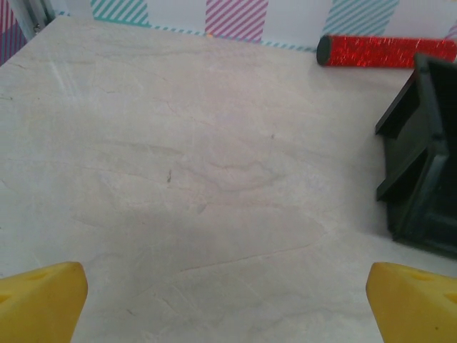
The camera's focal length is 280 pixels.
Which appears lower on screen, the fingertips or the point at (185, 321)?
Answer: The point at (185, 321)
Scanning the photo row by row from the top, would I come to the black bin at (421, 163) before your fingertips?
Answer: Yes
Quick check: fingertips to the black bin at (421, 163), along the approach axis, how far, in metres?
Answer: 0.115 metres
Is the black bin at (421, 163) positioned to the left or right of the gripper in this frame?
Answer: Right
